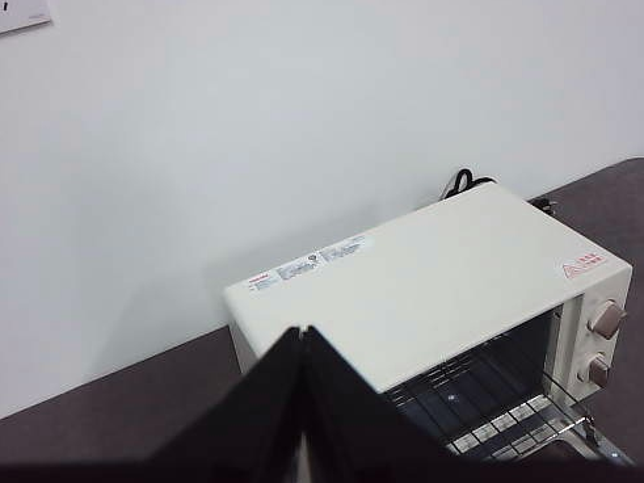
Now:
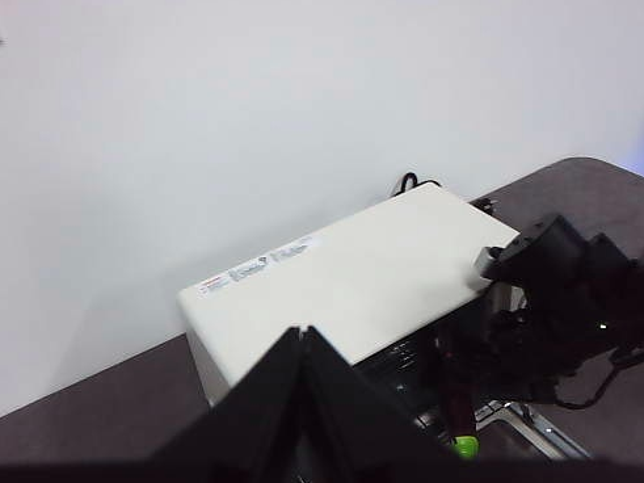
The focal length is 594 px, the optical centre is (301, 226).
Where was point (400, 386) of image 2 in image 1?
[452, 396]
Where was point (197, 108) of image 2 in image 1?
[247, 96]
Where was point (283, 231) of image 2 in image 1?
[330, 226]
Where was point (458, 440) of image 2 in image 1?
hidden
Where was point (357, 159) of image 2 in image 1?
[410, 153]
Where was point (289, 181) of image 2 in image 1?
[338, 175]
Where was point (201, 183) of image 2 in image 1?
[248, 173]
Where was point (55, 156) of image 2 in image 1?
[102, 142]
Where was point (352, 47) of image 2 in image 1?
[411, 35]
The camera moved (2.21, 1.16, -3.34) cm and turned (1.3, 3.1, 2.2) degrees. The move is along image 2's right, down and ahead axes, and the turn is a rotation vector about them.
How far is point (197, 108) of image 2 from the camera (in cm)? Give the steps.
In image 1: (247, 96)
Lens distortion: small
Without the rotation = (247, 96) rotated by (-1.3, -3.1, -2.2) degrees = (210, 112)
Shift in x = 210 - 197 = 13 px
Pixels from centre = 210 - 301 = -91 px
Depth = (focal length × move right - pixels from centre × move ahead) / shift = (594 × 2.21 - (-91) × (-3.34)) / 13 = (1312.74 - 303.94) / 13 = 1008.8 / 13 = 77.6 cm
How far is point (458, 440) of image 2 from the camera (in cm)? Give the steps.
In image 1: hidden, so can't triangulate
Depth by eye ≈ 58.0 cm
